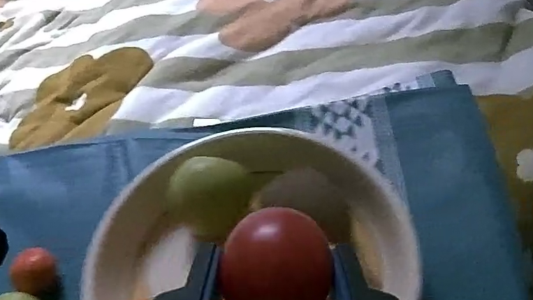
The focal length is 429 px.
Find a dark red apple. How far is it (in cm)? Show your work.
Pixel: (277, 264)
Edge pixels: (220, 266), (332, 266)
Size in the image = 332 - 220 = 112 px
Real size ≈ 2.9 cm
Distance = focal length * real size / size in the image = 429 * 2.9 / 112 = 11.1 cm
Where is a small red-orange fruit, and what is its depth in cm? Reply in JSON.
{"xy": [34, 270], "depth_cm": 25.8}
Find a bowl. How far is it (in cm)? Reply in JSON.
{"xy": [111, 238], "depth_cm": 26.3}
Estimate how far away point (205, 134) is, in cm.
34.8
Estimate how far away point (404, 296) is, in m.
0.21
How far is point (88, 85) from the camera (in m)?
0.72
